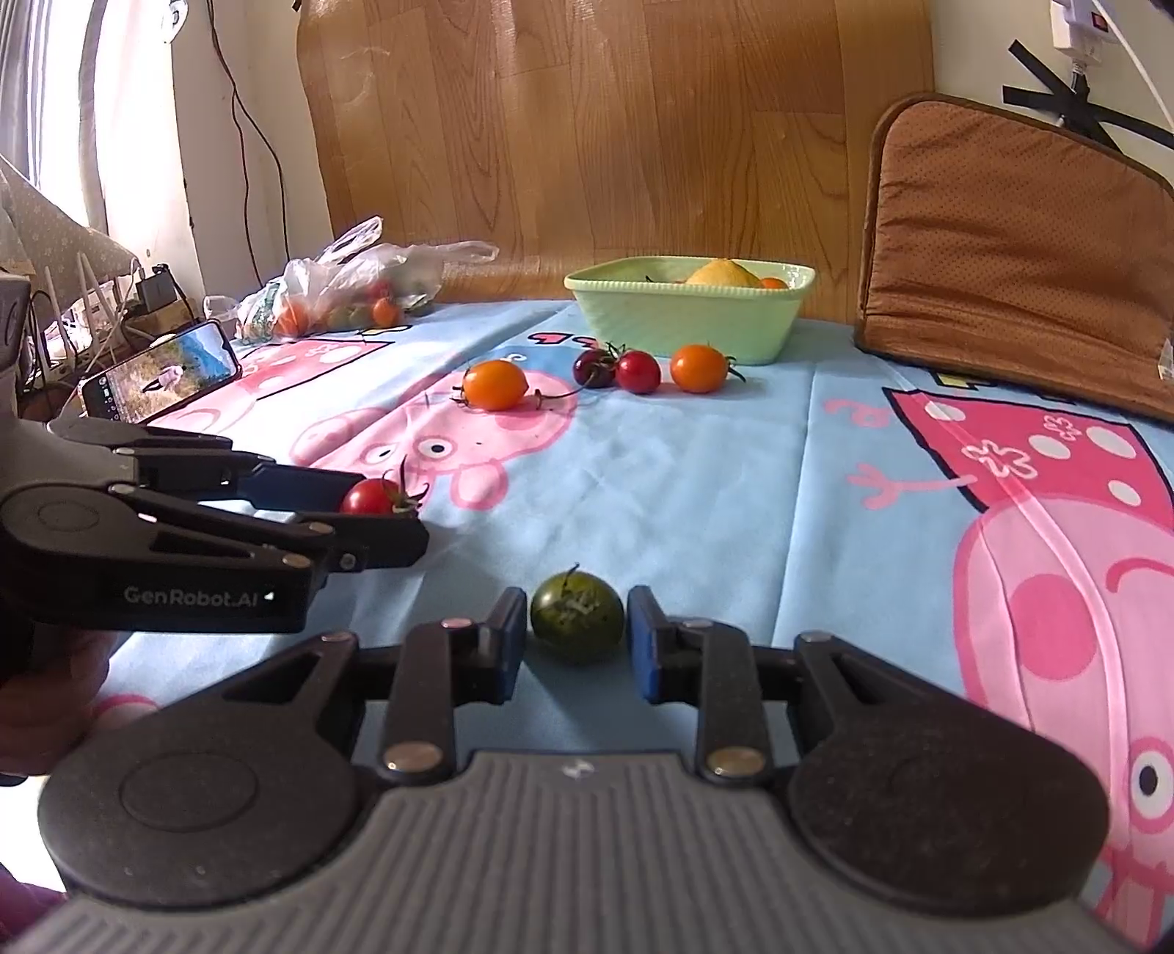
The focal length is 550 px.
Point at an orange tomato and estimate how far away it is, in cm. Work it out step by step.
Location: (495, 385)
Opposite edges: (461, 385), (528, 385)
Apparent span = 528 - 461 = 67 px
Physical span ~ 3.8 cm
Distance = focal length * physical span / apparent span = 550 * 3.8 / 67 = 31.2 cm
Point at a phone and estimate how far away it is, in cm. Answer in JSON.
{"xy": [185, 365], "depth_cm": 41.1}
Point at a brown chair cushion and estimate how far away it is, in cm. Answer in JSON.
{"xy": [976, 236], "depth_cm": 35.9}
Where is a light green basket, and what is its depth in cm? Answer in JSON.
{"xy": [658, 316], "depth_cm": 34.6}
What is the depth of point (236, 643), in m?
0.160
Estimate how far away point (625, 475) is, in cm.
23.5
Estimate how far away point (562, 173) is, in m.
0.520
